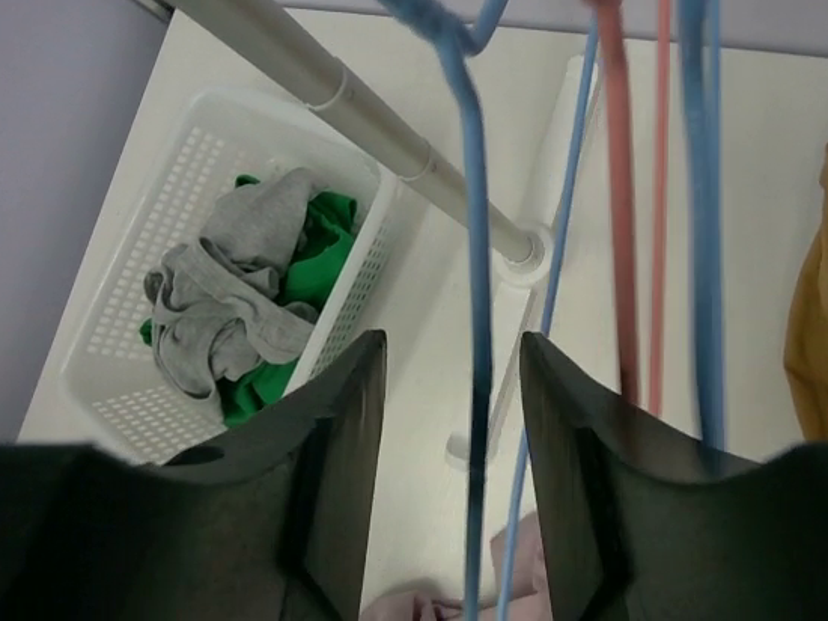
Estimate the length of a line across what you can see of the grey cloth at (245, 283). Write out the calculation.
True size ~ 12.9 cm
Opposite edges: (198, 237), (306, 342)
Apparent size = sqrt((306 - 198)**2 + (342 - 237)**2) = 151 px
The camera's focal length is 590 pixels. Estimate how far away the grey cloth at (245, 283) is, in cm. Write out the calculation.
Distance from the camera = focal length * true size / apparent size = 590 * 12.9 / 151 = 50.4 cm
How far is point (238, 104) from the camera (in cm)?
55.7
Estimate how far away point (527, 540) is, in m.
0.479
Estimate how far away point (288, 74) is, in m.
0.196
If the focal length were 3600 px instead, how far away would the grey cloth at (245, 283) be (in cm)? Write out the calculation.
Distance from the camera = focal length * true size / apparent size = 3600 * 12.9 / 151 = 307.5 cm
